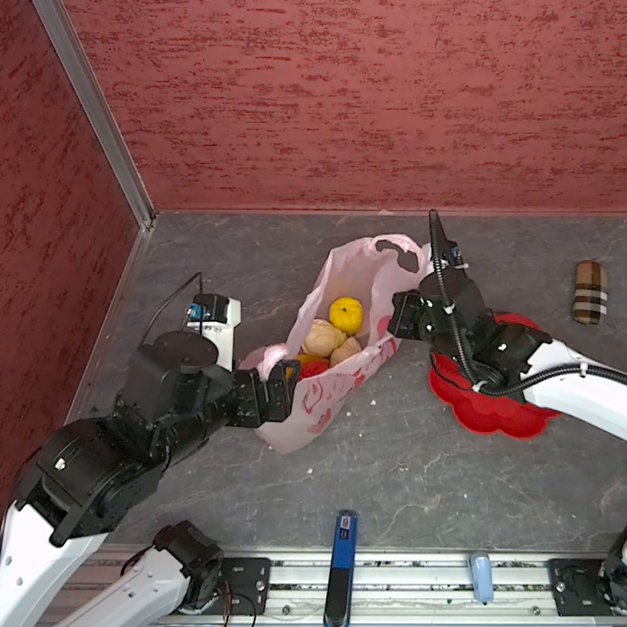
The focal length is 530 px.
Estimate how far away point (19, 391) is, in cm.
83.9
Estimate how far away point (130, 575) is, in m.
0.604
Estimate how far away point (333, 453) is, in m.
0.884
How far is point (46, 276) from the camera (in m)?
0.900
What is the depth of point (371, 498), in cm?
83.7
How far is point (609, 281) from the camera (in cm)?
109.8
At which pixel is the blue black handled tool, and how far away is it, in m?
(347, 521), 0.781 m
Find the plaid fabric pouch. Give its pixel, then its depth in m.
(591, 295), 1.046 m
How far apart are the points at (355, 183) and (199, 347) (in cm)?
78.8
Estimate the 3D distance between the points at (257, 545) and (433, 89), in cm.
84.6
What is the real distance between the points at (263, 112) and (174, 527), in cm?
74.9
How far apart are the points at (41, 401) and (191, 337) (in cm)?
59.3
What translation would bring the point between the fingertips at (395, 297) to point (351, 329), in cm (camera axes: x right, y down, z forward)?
-7.7, 7.0, 16.0
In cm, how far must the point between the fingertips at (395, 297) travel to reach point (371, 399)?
22.4
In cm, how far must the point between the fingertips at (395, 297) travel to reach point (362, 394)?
22.4
